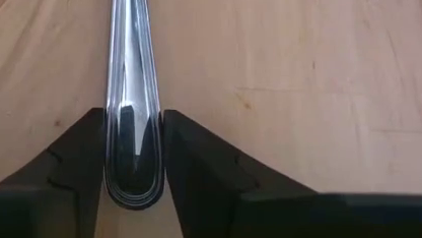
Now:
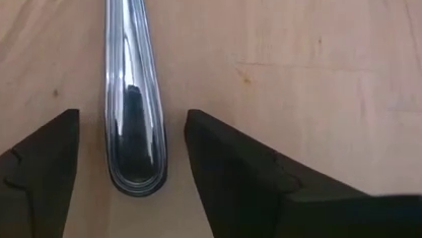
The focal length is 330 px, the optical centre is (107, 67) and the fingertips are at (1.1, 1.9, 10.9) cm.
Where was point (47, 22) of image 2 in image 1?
[46, 51]
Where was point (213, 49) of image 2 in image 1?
[213, 76]
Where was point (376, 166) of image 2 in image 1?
[373, 188]
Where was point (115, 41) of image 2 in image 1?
[118, 67]
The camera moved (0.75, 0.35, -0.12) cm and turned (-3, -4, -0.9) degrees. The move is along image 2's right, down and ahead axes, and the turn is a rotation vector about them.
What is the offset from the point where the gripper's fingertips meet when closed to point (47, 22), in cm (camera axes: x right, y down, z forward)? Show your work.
In image 1: (46, 51)
Lens distortion: small
Without the rotation = (46, 51) rotated by (3, 4, 0.9) degrees = (70, 33)
Shift in x = 70 − 47 = 23 px
Pixels from centre = 70 − 107 = -37 px
Depth = (focal length × move right − pixels from centre × move ahead) / shift = (330 × 0.75 − (-37) × (-0.12)) / 23 = (247.5 − 4.44) / 23 = 243.06 / 23 = 10.6 cm
Right of the camera = (x − centre x) × depth / focal length = (47 − 107) × 10.6 / 330 = -1.9 cm
Down from the camera = (y − centre y) × depth / focal length = (22 − 67) × 10.6 / 330 = -1.4 cm
Offset = (right, down, depth) − fingertips = (-1.9, -1.4, 10.6) − (1.1, 1.9, 10.9) = (-3.0, -3.3, -0.3) cm
Would the fingertips close on that exact spot? no
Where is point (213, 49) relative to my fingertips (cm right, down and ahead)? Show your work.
In image 1: (213, 76)
Lens distortion: small
Without the rotation = (213, 76) rotated by (3, 4, 0.9) degrees = (239, 61)
Shift in x = 239 − 213 = 26 px
Pixels from centre = 239 − 107 = 132 px
Depth = (focal length × move right − pixels from centre × move ahead) / shift = (330 × 0.75 − 132 × (-0.12)) / 26 = (247.5 − (-15.84)) / 26 = 263.34 / 26 = 10.1 cm
Right of the camera = (x − centre x) × depth / focal length = (213 − 107) × 10.1 / 330 = 3.2 cm
Down from the camera = (y − centre y) × depth / focal length = (49 − 67) × 10.1 / 330 = -0.6 cm
Offset = (right, down, depth) − fingertips = (3.2, -0.6, 10.1) − (1.1, 1.9, 10.9) = (2.1, -2.5, -0.8) cm
Would the fingertips close on that exact spot? no
